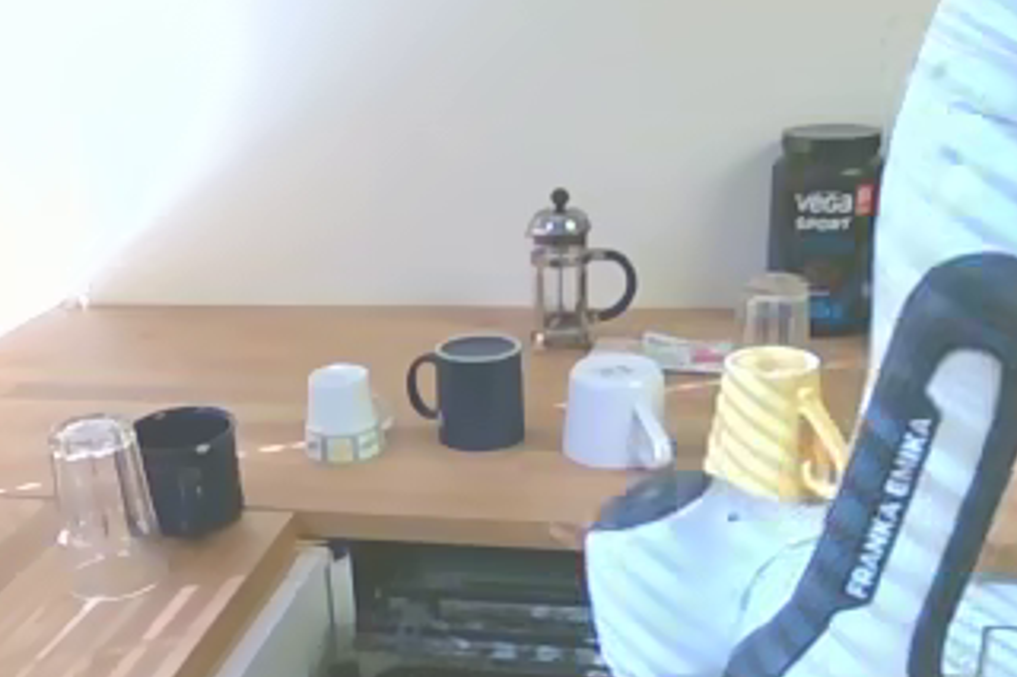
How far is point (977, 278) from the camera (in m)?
0.498
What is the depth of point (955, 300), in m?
0.501
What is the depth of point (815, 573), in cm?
54.4
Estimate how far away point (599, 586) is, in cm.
67.4
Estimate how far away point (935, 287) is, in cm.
50.5
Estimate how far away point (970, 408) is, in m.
0.506
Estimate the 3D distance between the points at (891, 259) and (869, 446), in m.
0.082
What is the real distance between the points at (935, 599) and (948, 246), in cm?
14.5
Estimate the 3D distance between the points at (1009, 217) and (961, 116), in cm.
4.6
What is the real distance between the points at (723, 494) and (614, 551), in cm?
6.3
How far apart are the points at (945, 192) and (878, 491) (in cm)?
12.5
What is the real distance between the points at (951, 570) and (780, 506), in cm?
14.2
